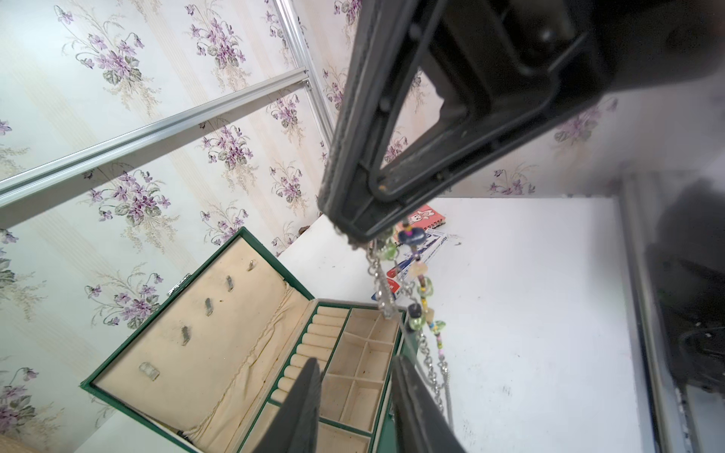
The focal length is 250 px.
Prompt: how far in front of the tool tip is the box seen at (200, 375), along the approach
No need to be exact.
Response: 14cm

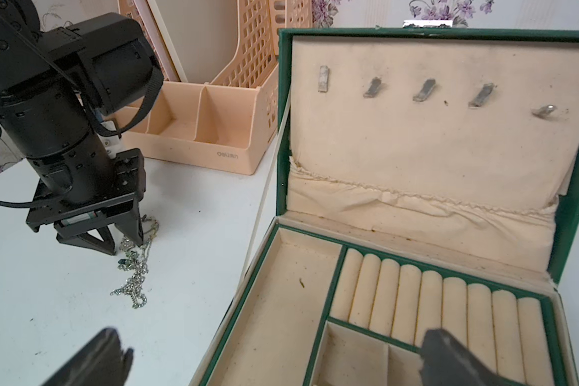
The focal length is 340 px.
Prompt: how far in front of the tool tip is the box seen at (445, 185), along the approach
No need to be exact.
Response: 18cm

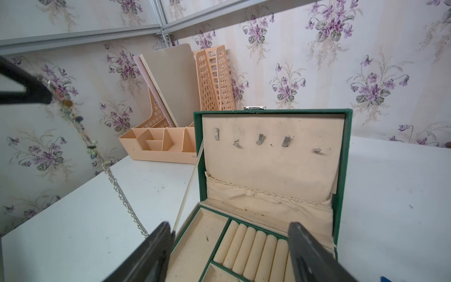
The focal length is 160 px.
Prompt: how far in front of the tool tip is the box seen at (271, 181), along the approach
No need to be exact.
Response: 14cm

